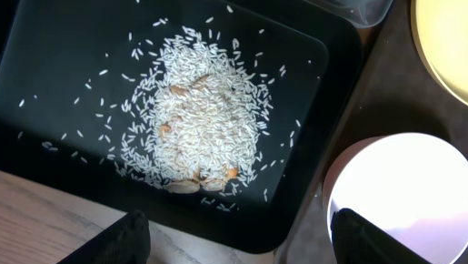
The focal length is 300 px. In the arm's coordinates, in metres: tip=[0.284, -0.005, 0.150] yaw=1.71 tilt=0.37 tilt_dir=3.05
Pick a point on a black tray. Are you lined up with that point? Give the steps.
Black tray: at (9, 65)
Spot straight below the gripper: (221, 145)
Error right in the picture ≈ -0.171 m
Error up in the picture ≈ 0.063 m
Picture right, in the arm's axes = (cos(yaw), sin(yaw)) = (cos(1.71), sin(1.71)) = (-0.139, 0.990)
Picture up, in the arm's axes = (-sin(yaw), cos(yaw)) = (-0.990, -0.139)
Move = error right × picture right + error up × picture up = -0.171 × (-0.139, 0.990) + 0.063 × (-0.990, -0.139) = (-0.039, -0.178) m
Goal = tip + move = (0.284, -0.005) + (-0.039, -0.178) = (0.245, -0.183) m
Distance to move = √((-0.039)² + (-0.178)²) = 0.182 m
Lined up (within 0.02 m)? 0.182 ≥ 0.02, so no
